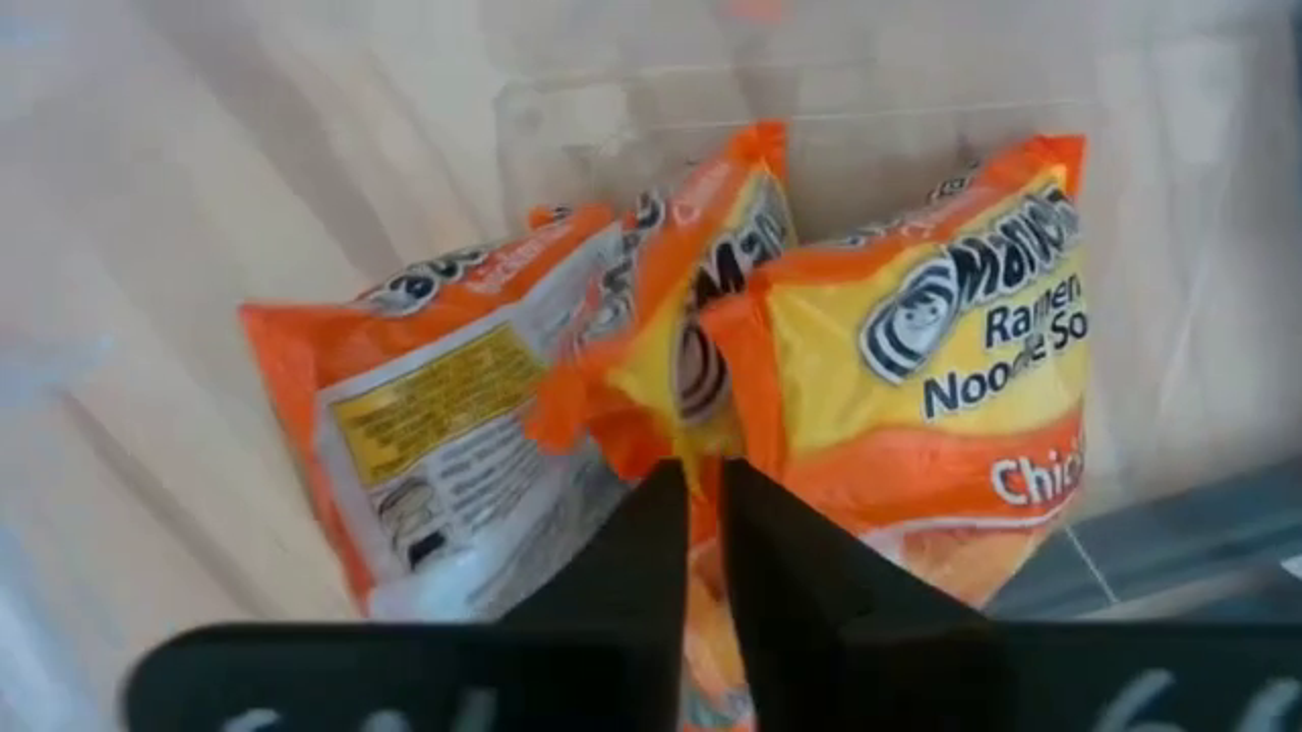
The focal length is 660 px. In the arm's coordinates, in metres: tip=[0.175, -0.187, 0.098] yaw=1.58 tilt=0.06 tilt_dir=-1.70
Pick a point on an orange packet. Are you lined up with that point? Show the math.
Orange packet: pixel (692, 440)
Spot straight below the gripper: (700, 313)
Gap right in the image ~ -0.003 m
Gap up in the image ~ 0.005 m (measured parallel to the ground, though from here the point appears below the landing spot)
Image right, in the arm's axes = (cos(yaw), sin(yaw)) = (cos(1.58), sin(1.58)) = (-0.009, 1.000)
Image up, in the arm's axes = (-sin(yaw), cos(yaw)) = (-1.000, -0.009)
Move = gap right * image right + gap up * image up = -0.003 * (-0.009, 1.000) + 0.005 * (-1.000, -0.009) = (-0.005, -0.003) m
New position = tip + move = (0.175, -0.187) + (-0.005, -0.003) = (0.170, -0.190) m
Distance to move = sqrt((-0.005)**2 + (-0.003)**2) = 0.006 m
Lined up (within 0.02 m)? 0.006 < 0.02, so yes
